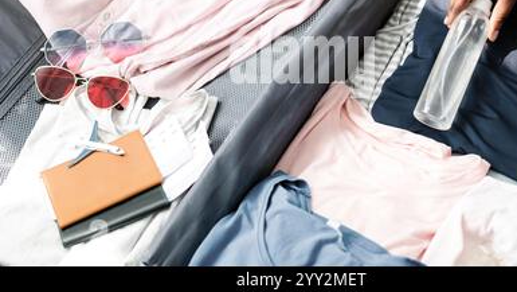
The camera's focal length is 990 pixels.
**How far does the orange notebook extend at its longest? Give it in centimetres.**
13 centimeters

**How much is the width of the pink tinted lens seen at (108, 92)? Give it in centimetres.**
5 centimeters

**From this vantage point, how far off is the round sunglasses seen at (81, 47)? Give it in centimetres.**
127 centimeters

